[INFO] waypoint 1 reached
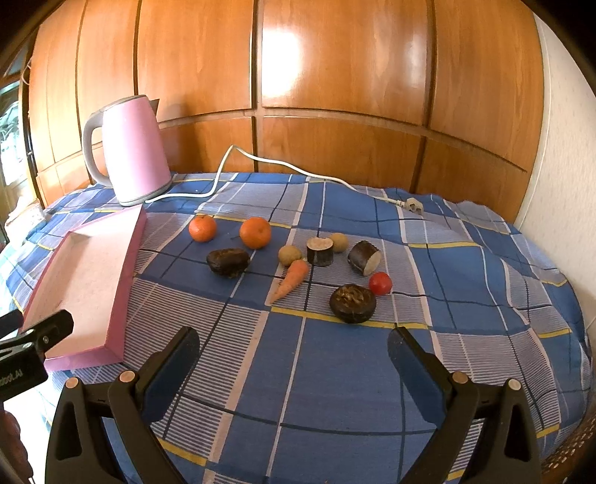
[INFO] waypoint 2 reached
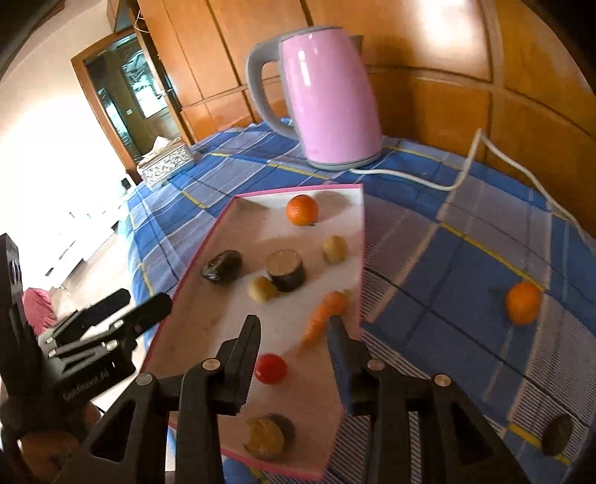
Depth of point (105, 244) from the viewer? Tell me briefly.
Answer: 182 cm, roughly.
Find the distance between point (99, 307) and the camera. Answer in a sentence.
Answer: It's about 15 cm away.
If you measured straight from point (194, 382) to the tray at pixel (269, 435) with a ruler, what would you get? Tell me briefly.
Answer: Close to 9 cm.
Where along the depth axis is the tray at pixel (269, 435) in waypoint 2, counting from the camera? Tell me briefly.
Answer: Close to 12 cm.
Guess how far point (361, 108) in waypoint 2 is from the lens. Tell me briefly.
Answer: About 27 cm from the camera.
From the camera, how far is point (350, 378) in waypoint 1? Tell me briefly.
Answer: Roughly 16 cm from the viewpoint.
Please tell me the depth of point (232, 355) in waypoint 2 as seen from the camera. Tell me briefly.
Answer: 8 cm from the camera.
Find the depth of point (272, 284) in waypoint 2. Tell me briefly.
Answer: About 23 cm.
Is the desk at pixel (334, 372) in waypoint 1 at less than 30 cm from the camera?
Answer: Yes.
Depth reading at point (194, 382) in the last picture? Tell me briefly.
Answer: Maybe 6 cm.
